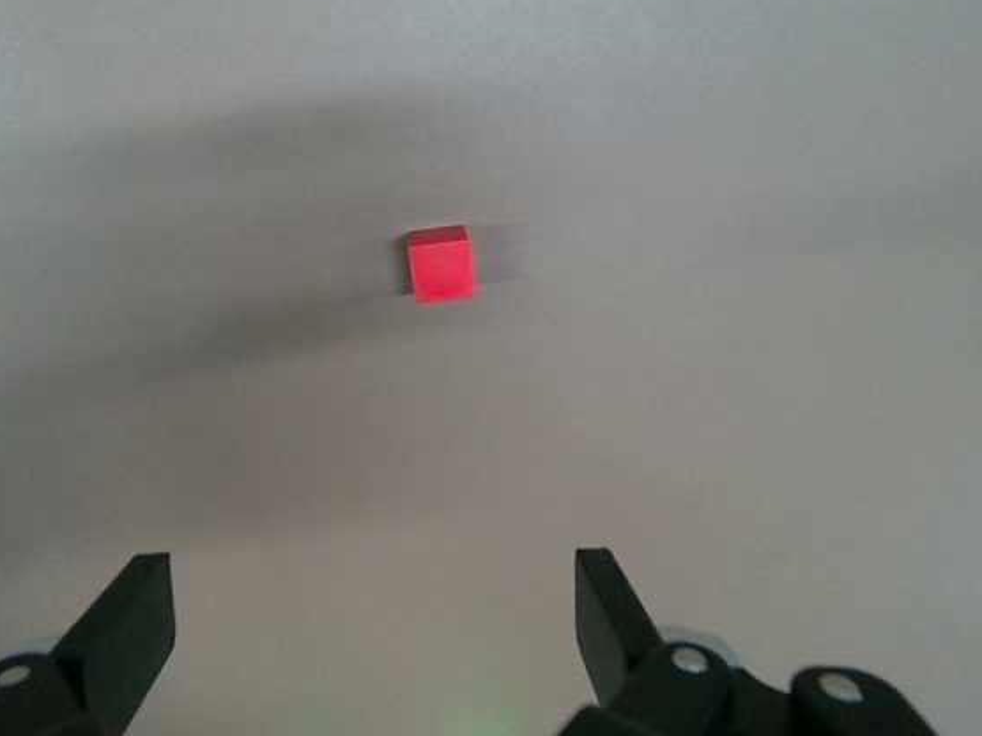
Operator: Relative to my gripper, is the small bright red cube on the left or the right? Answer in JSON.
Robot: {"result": "right"}
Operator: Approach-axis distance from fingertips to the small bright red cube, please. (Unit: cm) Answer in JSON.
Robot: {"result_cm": 23.8}
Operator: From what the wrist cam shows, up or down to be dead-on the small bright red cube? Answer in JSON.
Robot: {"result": "up"}
